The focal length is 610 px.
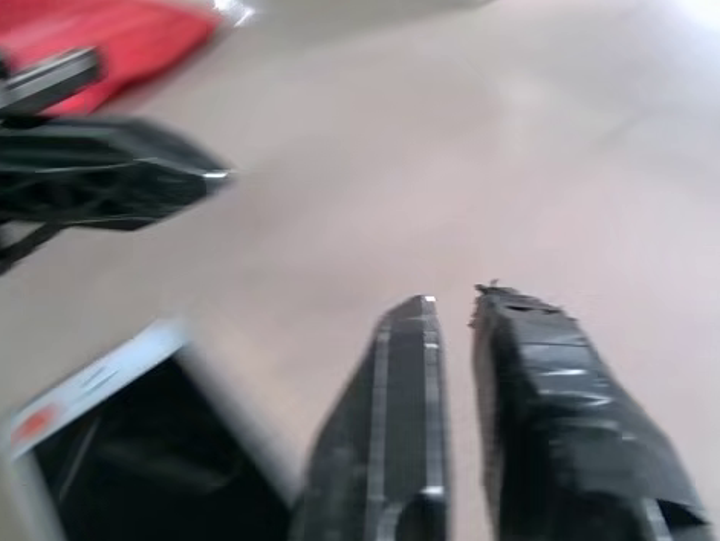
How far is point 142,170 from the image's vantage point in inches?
6.20

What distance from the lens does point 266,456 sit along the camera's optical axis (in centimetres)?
16.2

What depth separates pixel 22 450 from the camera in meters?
0.18

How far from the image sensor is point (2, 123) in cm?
18.0

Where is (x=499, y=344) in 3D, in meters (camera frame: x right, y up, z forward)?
(0.017, -0.009, 0.075)

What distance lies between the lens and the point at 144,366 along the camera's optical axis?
0.645 feet

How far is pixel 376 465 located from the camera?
0.200 ft

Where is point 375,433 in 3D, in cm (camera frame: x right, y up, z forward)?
(0.2, -1.7, 6.5)

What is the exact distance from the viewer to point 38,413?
0.19 meters

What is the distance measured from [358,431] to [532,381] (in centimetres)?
2.0

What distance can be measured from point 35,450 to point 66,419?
11mm

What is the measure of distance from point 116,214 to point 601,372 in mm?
141

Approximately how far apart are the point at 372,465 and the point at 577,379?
2.5 centimetres

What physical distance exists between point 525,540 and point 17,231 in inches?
7.15

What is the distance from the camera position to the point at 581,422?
0.06 meters

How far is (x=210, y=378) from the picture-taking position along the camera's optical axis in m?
0.19

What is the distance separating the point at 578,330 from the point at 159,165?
0.388ft

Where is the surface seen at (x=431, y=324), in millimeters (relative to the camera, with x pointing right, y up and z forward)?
(10, -7, 81)
